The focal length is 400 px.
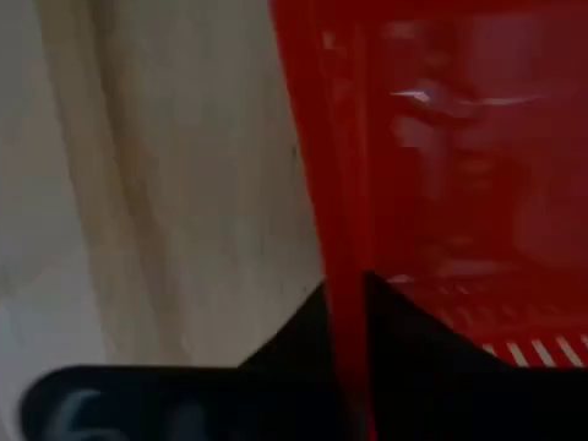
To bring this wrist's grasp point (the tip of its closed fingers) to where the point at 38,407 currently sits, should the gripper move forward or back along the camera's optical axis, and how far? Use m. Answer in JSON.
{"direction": "back", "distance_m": 0.073}

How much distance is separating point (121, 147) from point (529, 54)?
107 mm

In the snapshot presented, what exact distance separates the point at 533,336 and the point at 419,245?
47 mm

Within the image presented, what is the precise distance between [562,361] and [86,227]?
0.15m

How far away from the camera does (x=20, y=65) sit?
0.11 meters

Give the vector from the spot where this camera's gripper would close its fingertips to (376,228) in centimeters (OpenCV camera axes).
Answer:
(0.6, -1.8, 0.1)

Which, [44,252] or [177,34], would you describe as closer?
[177,34]

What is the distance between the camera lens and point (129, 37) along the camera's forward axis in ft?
0.33

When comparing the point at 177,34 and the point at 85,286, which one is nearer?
the point at 177,34

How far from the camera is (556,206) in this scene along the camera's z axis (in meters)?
0.10

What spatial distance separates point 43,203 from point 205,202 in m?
0.05

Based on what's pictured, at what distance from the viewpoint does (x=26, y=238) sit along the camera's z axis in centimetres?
12.2

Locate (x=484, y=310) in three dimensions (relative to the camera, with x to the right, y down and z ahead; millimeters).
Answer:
(57, 27, 114)

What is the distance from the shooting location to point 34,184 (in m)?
0.12

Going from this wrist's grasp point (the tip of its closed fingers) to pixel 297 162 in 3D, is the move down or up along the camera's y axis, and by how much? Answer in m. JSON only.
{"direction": "up", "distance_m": 0.036}

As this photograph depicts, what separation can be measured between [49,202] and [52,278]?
25mm

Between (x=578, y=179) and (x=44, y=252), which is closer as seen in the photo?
(x=578, y=179)

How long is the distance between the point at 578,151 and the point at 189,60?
0.10 m

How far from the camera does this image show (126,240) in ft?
0.39

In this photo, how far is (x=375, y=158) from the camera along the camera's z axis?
0.10 m

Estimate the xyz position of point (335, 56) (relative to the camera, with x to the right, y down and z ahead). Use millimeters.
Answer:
(10, -40, 97)

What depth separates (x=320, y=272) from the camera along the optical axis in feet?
0.38

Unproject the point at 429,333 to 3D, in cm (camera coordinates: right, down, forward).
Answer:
(2.4, 2.0, 6.9)

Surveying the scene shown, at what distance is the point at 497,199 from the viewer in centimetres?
10.4

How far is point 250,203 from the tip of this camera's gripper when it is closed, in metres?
0.04
